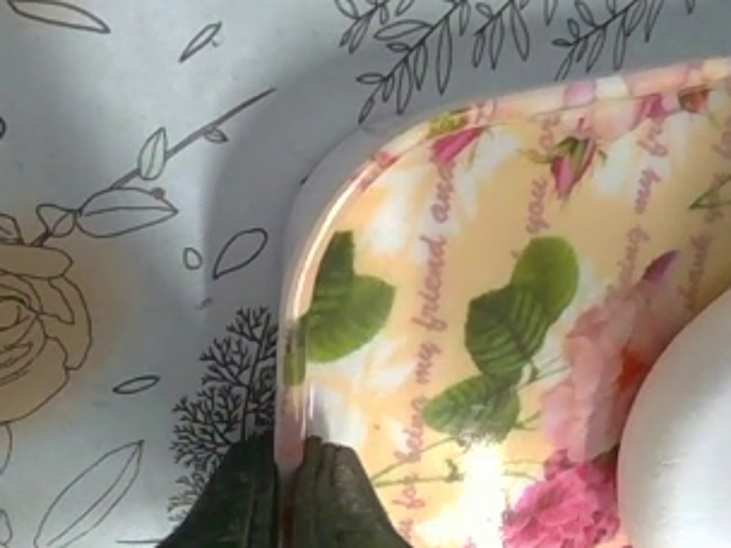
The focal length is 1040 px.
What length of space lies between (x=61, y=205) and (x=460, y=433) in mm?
74

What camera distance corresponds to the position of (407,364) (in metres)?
0.15

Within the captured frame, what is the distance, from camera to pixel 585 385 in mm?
171

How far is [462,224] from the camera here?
144mm

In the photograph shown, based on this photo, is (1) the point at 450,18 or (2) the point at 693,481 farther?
(2) the point at 693,481

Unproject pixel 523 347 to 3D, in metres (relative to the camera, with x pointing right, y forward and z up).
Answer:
(0.024, 0.160, -0.011)

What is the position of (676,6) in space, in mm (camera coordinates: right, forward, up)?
(44, 150, 38)

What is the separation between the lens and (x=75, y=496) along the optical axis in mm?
137

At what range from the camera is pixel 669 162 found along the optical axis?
0.517 ft

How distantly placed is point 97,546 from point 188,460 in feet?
0.06

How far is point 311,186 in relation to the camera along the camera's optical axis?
0.13 metres

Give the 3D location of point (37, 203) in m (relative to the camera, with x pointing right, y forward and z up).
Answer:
(-0.037, 0.116, 0.008)

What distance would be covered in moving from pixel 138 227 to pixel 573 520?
0.10 m

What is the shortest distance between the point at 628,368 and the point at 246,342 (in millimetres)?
70

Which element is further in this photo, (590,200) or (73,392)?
(590,200)

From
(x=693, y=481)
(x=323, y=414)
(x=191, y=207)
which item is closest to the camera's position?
(x=191, y=207)

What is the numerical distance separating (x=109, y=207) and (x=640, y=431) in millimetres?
95

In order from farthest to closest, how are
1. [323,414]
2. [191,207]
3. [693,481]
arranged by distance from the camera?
[693,481], [323,414], [191,207]

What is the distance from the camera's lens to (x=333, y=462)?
12.5 centimetres

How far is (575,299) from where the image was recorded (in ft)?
0.53

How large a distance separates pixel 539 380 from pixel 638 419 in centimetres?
1.9

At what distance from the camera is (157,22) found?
0.374 ft

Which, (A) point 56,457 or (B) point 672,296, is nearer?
(A) point 56,457
